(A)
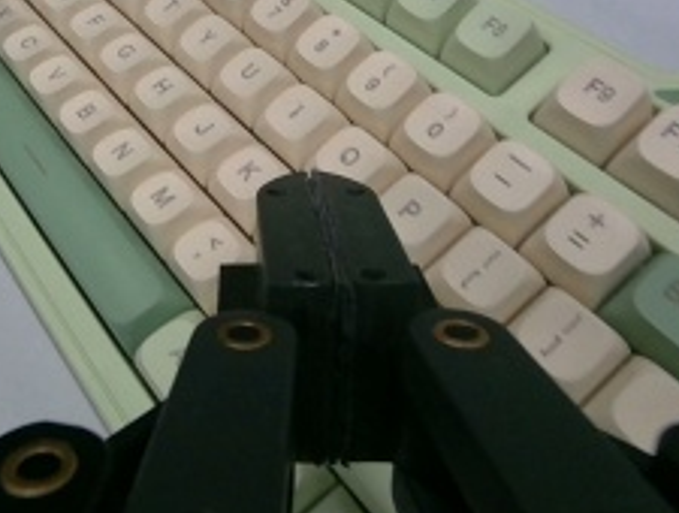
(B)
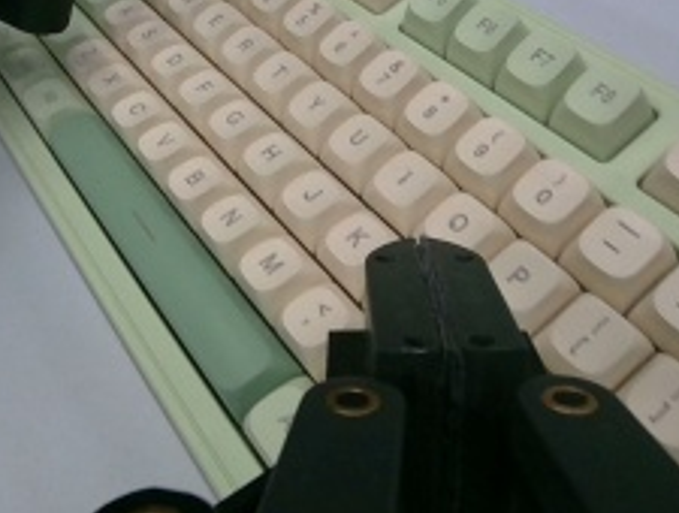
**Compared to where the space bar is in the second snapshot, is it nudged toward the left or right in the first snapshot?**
left

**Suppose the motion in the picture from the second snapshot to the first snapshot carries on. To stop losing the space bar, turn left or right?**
left

